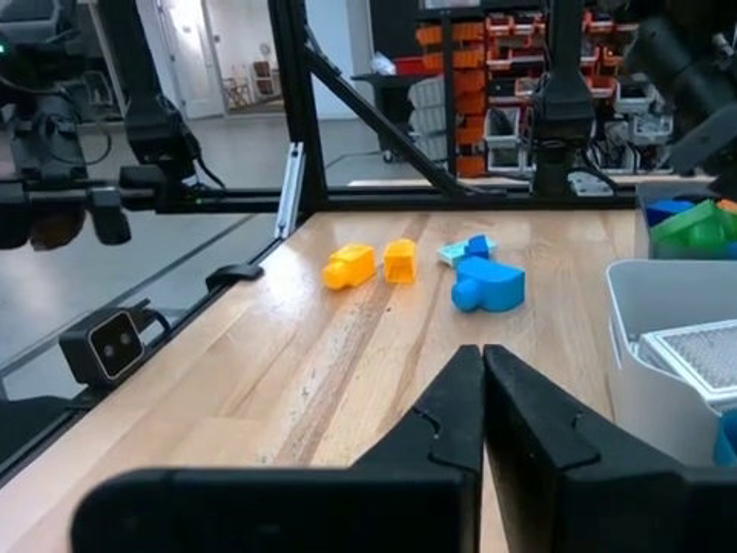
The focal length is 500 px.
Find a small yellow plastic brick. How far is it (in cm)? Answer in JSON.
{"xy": [401, 251], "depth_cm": 53.7}
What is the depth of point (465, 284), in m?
0.463
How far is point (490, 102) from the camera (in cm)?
253.2
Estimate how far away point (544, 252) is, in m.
0.586
